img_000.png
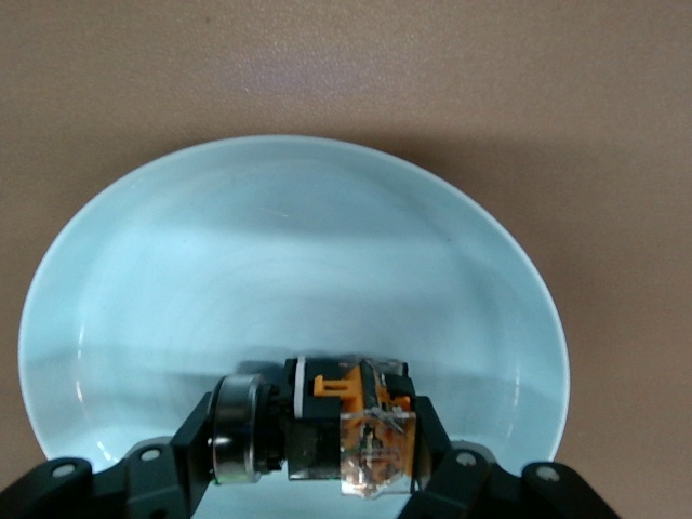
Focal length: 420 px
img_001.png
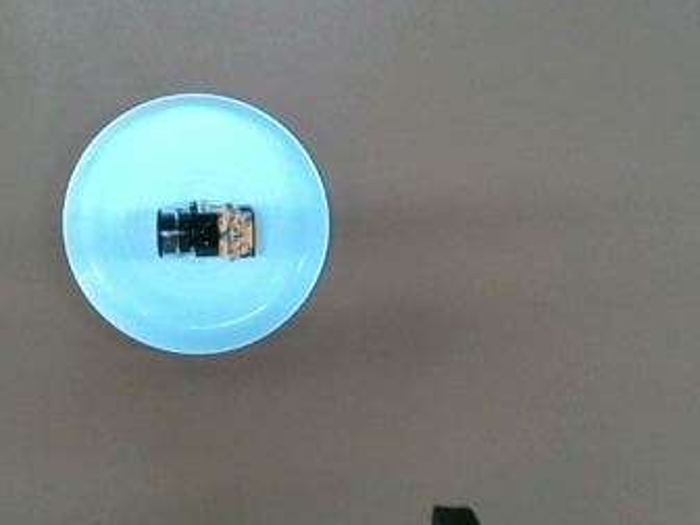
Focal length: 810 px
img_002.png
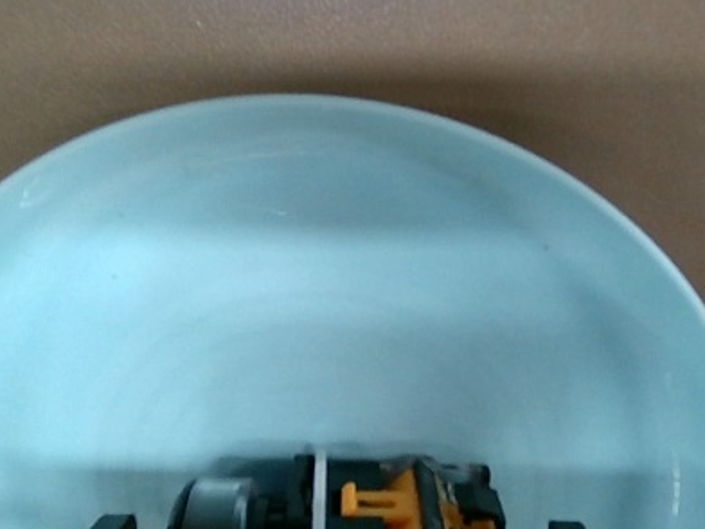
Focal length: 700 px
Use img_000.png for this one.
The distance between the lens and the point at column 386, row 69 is 13 cm.
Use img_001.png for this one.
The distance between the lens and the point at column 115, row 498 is 61 cm.
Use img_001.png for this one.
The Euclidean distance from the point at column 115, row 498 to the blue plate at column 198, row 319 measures 16 cm.
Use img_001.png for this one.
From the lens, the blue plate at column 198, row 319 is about 59 cm away.
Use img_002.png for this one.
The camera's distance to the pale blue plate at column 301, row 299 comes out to 15 cm.
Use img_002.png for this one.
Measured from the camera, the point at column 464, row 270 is 14 cm away.
